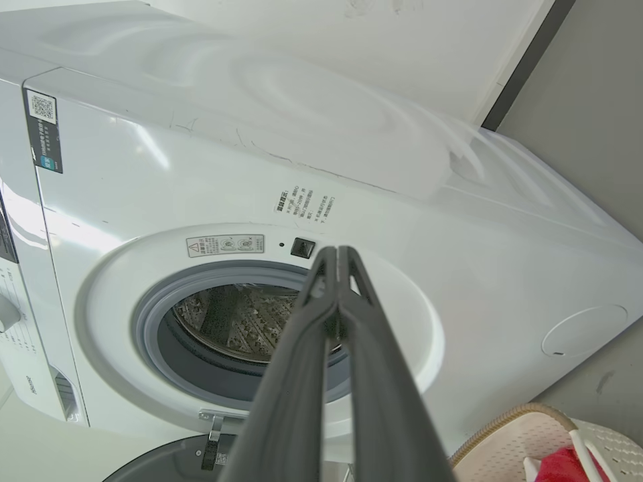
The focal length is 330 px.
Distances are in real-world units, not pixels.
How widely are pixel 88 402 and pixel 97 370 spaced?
0.105 metres

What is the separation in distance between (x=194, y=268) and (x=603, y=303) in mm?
499

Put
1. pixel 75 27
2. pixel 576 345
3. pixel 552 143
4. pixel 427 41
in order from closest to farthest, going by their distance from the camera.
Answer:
pixel 75 27
pixel 576 345
pixel 552 143
pixel 427 41

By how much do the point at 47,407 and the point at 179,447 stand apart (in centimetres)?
23.7

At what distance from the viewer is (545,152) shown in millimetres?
685

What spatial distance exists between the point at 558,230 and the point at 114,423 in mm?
750

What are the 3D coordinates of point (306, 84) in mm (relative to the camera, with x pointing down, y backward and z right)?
(-247, -515, -24)

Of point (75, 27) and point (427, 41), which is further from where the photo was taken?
point (427, 41)

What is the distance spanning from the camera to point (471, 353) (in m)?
0.446

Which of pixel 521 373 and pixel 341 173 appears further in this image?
pixel 521 373

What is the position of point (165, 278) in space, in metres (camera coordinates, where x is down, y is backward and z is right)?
(0.042, -0.386, -0.179)

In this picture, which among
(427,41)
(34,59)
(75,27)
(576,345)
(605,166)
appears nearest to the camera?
(34,59)

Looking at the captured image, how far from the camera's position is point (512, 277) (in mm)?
361

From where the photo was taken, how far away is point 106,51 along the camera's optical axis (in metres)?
0.337

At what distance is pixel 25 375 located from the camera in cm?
50.1

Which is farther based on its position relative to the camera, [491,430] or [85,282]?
[491,430]

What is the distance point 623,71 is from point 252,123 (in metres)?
0.672

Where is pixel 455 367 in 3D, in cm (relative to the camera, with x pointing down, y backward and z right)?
(18.2, -46.9, 19.2)

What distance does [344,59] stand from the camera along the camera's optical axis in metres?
0.785

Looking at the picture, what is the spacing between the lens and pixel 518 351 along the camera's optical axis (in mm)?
447

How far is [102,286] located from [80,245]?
0.073m

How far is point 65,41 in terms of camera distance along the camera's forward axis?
1.058 ft

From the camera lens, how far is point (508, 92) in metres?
0.814
